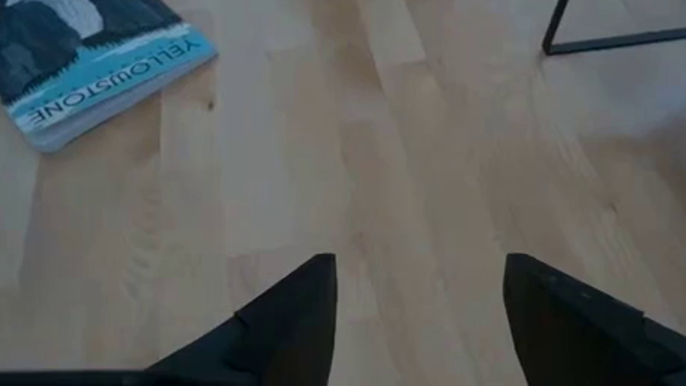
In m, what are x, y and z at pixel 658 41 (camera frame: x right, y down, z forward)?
(0.272, -0.131, 0.399)

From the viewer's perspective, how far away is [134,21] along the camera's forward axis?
1.408 ft

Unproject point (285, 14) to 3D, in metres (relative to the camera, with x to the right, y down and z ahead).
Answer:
(-0.050, -0.160, 0.438)

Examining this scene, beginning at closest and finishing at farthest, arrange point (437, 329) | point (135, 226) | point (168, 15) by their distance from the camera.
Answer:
point (437, 329) → point (135, 226) → point (168, 15)

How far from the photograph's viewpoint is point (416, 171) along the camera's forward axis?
1.120 ft

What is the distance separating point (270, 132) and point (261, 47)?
0.310ft

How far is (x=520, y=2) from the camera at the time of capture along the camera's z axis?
1.420 feet

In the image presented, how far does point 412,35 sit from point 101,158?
265 millimetres

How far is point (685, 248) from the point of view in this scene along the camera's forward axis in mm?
299

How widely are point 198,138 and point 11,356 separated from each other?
176 millimetres

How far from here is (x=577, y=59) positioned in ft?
1.286

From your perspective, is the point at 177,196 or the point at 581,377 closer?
the point at 581,377

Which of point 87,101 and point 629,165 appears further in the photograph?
point 87,101

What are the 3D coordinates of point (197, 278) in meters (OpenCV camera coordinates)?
(-0.090, 0.053, 0.308)

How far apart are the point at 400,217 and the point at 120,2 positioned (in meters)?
0.326

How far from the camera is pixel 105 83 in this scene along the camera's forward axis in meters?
0.385

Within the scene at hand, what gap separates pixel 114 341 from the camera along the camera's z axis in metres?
0.290

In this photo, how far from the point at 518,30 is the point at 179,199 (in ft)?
1.021

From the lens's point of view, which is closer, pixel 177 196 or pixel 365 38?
pixel 177 196

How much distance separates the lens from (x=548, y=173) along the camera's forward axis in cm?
33.5

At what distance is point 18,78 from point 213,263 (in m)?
0.230

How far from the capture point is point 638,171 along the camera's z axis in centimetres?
33.1

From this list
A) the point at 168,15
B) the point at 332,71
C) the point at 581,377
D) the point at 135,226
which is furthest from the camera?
the point at 168,15
